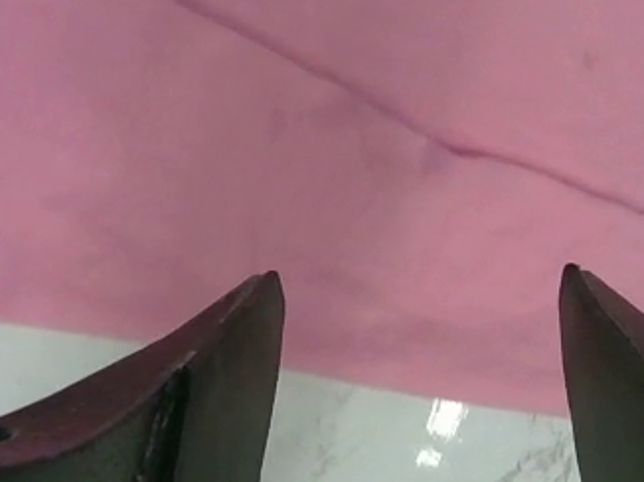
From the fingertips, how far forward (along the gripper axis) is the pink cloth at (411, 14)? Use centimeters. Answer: 15.3 cm
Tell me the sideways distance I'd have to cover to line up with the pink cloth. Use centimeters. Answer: left: 0.3 cm
